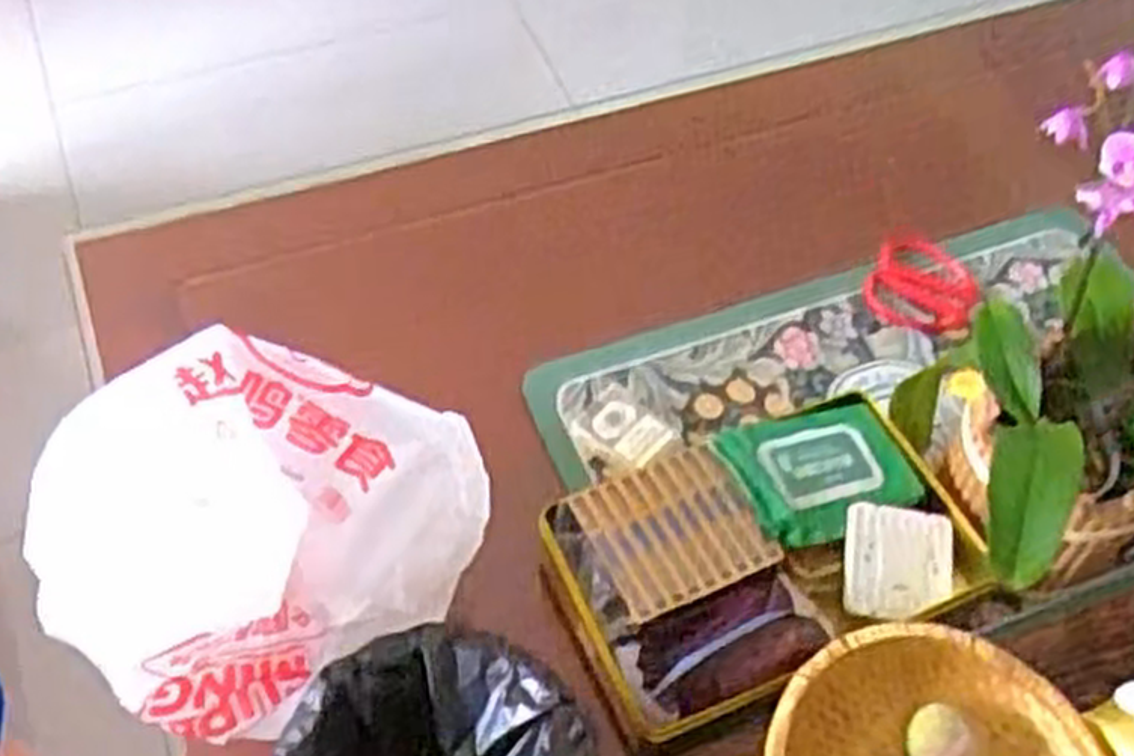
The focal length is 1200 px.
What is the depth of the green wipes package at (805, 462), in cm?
94.3
